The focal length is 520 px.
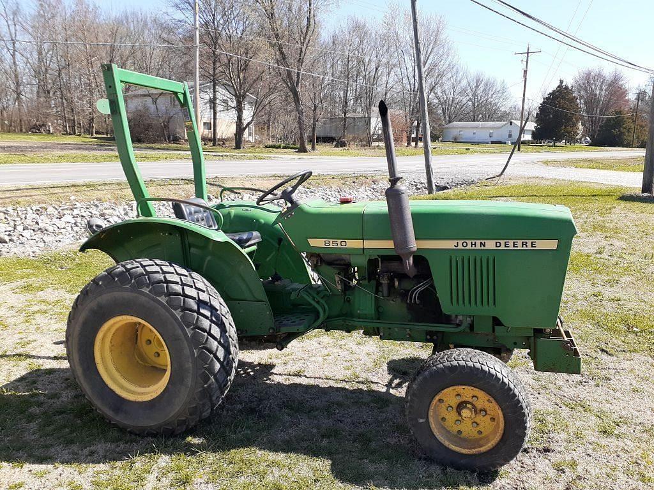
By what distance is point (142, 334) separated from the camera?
3.12m

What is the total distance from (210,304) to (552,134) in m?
66.1

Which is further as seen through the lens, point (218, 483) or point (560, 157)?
point (560, 157)

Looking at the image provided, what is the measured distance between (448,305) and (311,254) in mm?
862

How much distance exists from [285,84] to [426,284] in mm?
30177

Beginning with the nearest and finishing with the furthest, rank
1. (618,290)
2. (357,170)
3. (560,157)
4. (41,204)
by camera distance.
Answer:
(618,290)
(41,204)
(357,170)
(560,157)

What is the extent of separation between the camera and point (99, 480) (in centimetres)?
252

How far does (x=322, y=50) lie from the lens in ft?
109

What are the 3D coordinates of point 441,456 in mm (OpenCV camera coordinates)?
(589, 1088, 2648)

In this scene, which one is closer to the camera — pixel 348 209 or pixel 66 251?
pixel 348 209

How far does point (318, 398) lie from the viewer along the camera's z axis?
345 cm

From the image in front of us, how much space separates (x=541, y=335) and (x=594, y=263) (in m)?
4.81

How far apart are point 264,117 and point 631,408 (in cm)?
3709

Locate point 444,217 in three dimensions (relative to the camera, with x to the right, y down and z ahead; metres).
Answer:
(0.64, -0.15, 2.82)

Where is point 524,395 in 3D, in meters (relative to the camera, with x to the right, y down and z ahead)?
(0.99, 0.76, 2.60)

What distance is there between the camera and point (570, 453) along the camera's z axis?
9.28 ft

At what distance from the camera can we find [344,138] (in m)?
45.6

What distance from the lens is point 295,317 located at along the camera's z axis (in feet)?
10.8

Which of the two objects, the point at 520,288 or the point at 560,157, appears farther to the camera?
the point at 560,157

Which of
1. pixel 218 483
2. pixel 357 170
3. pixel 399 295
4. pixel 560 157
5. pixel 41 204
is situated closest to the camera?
pixel 218 483

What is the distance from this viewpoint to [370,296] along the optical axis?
10.3 feet

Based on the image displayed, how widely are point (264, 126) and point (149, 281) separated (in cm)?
3967

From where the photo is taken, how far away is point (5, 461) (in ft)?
8.71
